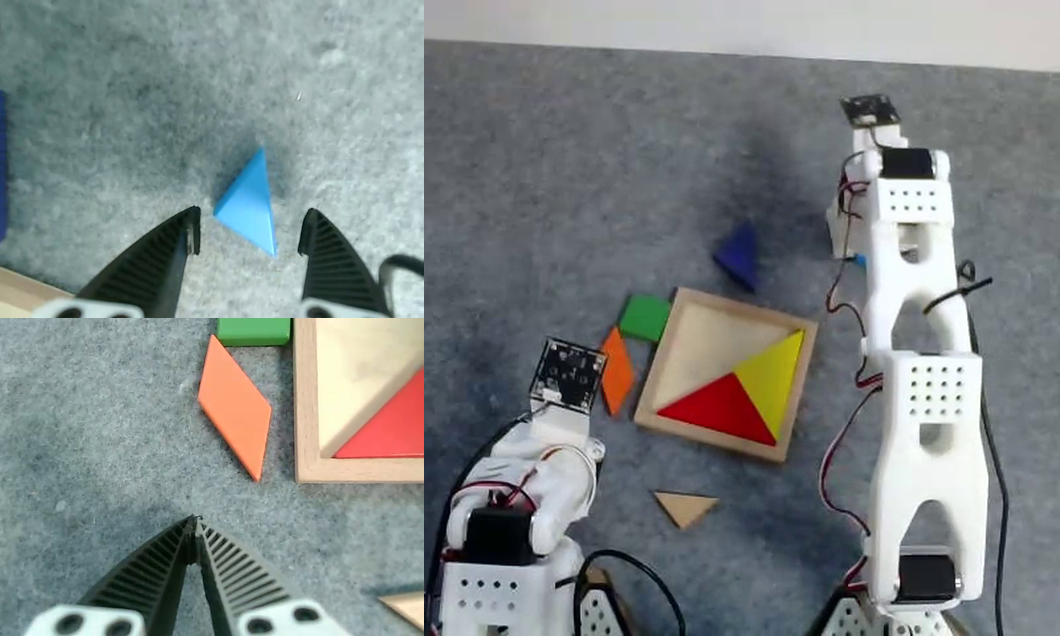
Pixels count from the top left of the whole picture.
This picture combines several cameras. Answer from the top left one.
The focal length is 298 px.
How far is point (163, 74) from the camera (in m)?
0.121
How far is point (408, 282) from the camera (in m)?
0.142
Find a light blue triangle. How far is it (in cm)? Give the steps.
Location: (250, 202)
Opposite edges: (215, 208), (270, 201)
Apparent size = sqrt((270 - 215)**2 + (208 - 201)**2) = 55 px
Actual size ~ 2.4 cm
Distance = focal length * actual size / apparent size = 298 * 2.4 / 55 = 13.0 cm
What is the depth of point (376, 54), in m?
0.119
